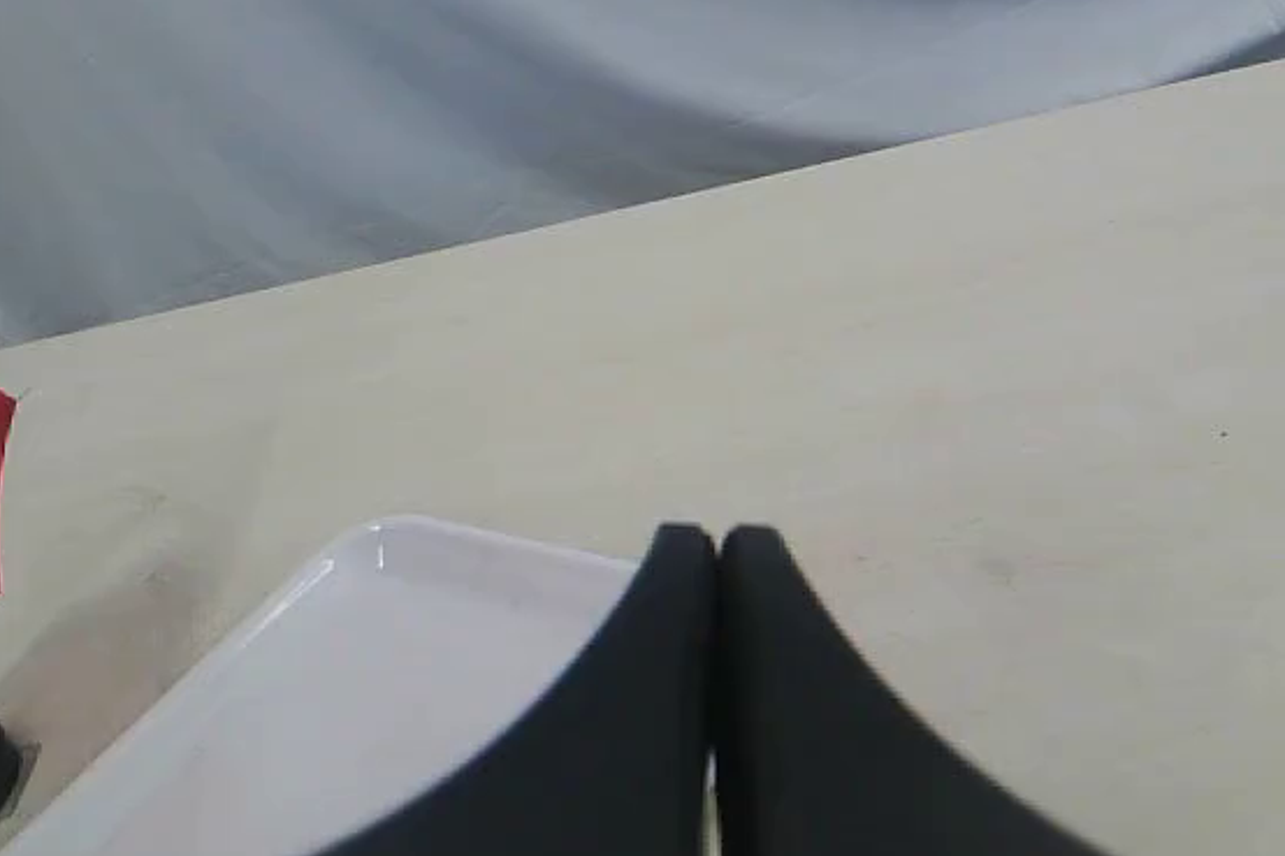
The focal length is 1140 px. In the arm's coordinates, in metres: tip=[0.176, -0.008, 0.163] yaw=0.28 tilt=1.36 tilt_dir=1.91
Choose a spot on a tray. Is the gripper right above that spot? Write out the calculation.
Tray: at (300, 704)
Spot straight below the gripper: below the picture
Error right in the picture ~ -0.177 m
Error up in the picture ~ 0.172 m
Picture right, in the arm's axes = (cos(yaw), sin(yaw)) = (cos(0.28), sin(0.28)) = (0.961, 0.276)
Picture up, in the arm's axes = (-sin(yaw), cos(yaw)) = (-0.276, 0.961)
Move = error right * picture right + error up * picture up = -0.177 * (0.961, 0.276) + 0.172 * (-0.276, 0.961) = (-0.218, 0.116) m
Target = tip + move = (0.176, -0.008) + (-0.218, 0.116) = (-0.042, 0.108) m
Length of the move = sqrt((-0.218)**2 + 0.116**2) = 0.247 m
Lined up (within 0.02 m)? 0.247 >= 0.02, so no
